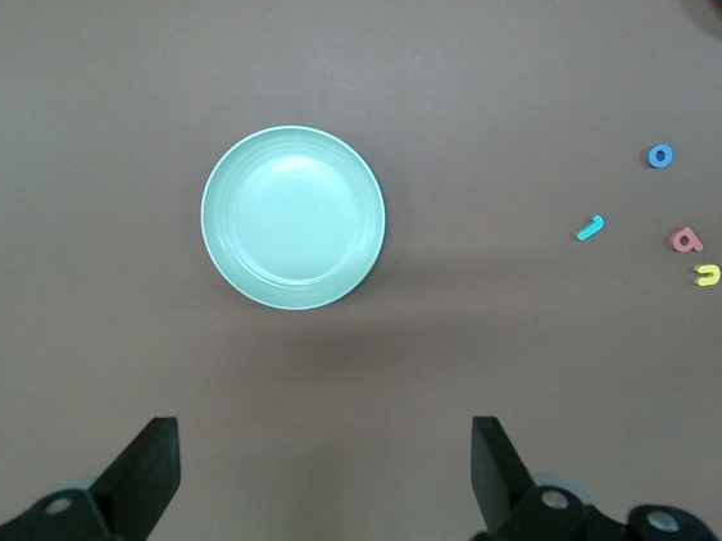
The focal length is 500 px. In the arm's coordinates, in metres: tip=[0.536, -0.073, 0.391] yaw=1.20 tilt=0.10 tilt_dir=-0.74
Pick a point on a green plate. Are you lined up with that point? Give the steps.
Green plate: at (293, 217)
Where the gripper would land: (361, 230)
Gap right in the picture ≈ -0.075 m
Gap up in the picture ≈ 0.016 m
Picture right, in the arm's axes = (cos(yaw), sin(yaw)) = (cos(1.20), sin(1.20)) = (0.362, 0.932)
Picture up, in the arm's axes = (-sin(yaw), cos(yaw)) = (-0.932, 0.362)
Move = gap right × picture right + gap up × picture up = -0.075 × (0.362, 0.932) + 0.016 × (-0.932, 0.362) = (-0.042, -0.064) m
Goal = tip + move = (0.536, -0.073) + (-0.042, -0.064) = (0.494, -0.137) m
Distance to move = √((-0.042)² + (-0.064)²) = 0.077 m
Lined up (within 0.02 m)? 0.077 ≥ 0.02, so no
